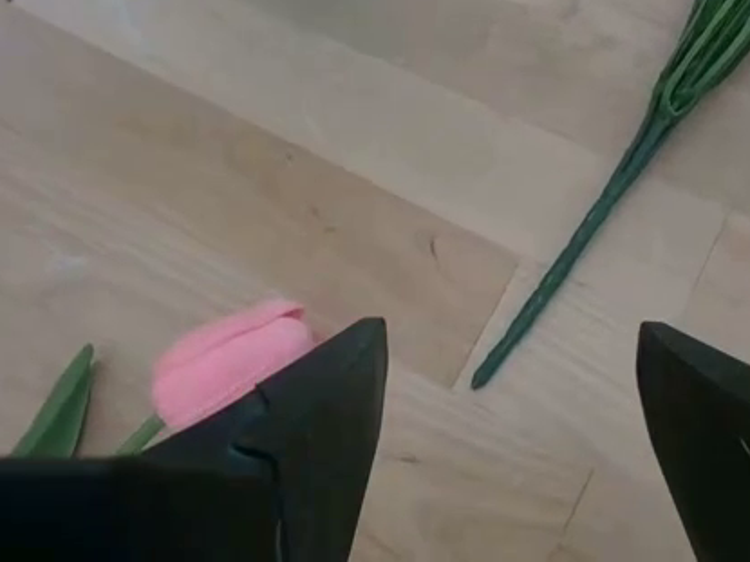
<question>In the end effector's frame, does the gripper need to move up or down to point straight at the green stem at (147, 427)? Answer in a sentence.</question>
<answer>To aim directly at the green stem at (147, 427), the end effector must shift, in its own frame, down.</answer>
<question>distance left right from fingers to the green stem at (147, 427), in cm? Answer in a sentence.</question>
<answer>With respect to the gripper tips, the lateral displacement of the green stem at (147, 427) is 9.8 centimeters left.</answer>
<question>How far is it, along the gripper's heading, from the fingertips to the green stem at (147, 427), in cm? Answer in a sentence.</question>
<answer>The along-axis distance from the fingertips to the green stem at (147, 427) works out to 3.6 centimeters.</answer>
